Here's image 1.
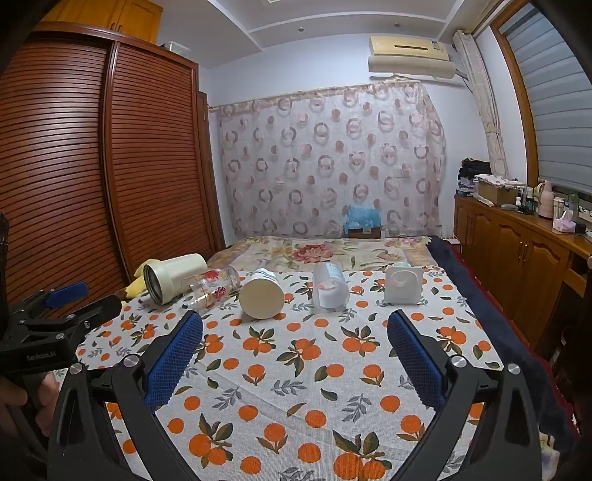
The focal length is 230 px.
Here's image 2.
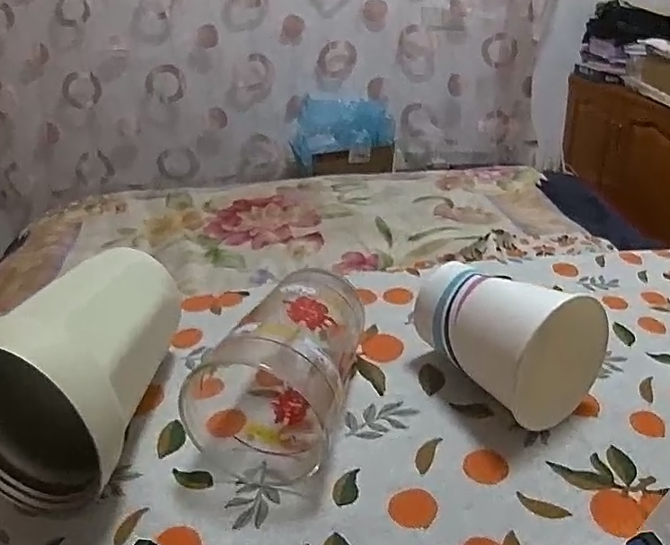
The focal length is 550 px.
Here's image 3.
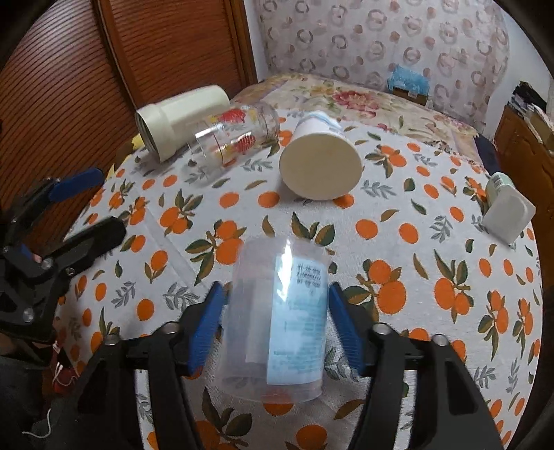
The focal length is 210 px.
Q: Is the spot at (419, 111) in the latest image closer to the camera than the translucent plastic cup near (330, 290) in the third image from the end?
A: nope
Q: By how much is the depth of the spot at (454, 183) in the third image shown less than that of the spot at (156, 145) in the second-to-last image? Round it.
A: 1.8 metres
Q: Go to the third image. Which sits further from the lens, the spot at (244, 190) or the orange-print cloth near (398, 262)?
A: the spot at (244, 190)
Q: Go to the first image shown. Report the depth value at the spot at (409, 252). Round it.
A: 1.2 metres
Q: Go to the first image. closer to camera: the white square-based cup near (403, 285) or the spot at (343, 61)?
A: the white square-based cup near (403, 285)
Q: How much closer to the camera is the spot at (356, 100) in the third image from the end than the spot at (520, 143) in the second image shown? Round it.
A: 0.4 metres
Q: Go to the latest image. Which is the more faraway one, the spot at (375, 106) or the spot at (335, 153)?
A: the spot at (375, 106)
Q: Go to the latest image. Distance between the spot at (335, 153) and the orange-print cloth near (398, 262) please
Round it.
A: 0.1 metres
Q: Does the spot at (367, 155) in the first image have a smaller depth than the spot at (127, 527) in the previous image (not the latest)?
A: nope
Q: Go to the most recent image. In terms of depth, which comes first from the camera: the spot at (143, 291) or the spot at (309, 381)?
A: the spot at (309, 381)
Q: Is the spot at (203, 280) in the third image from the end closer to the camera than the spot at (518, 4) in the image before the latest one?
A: yep
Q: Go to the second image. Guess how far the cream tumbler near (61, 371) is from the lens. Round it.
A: 0.2 metres
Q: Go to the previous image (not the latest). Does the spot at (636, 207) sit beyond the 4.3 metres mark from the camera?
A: nope
